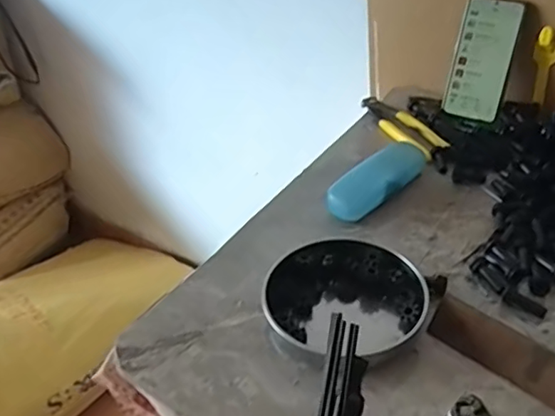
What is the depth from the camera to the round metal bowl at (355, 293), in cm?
50.1
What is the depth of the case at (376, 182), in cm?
64.1
